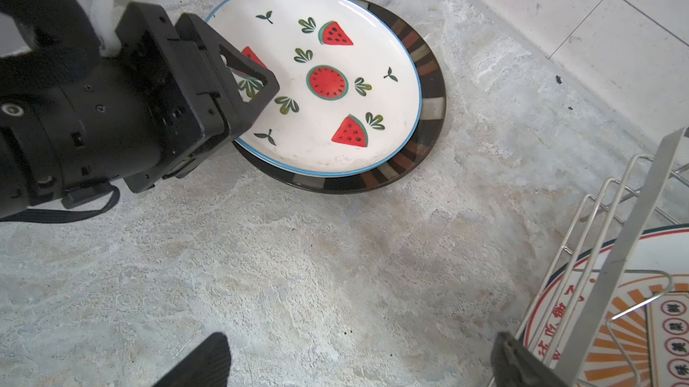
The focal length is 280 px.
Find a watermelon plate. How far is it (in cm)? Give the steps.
Pixel: (326, 79)
Endpoints: (312, 69), (342, 96)
Span in the image = sqrt((342 - 312)^2 + (96 - 69)^2) = 40 px
Real span: about 4.0 cm
Depth = focal length * real span / span in the image = 280 * 4.0 / 40 = 28.0 cm
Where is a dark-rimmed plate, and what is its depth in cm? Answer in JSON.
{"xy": [430, 110], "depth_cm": 28.1}
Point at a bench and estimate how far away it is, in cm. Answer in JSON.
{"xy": [313, 287], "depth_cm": 23.1}
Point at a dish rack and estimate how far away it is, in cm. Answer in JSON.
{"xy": [637, 231], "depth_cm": 15.5}
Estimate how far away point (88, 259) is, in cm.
22.1
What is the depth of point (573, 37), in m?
0.35
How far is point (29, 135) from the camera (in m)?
0.11
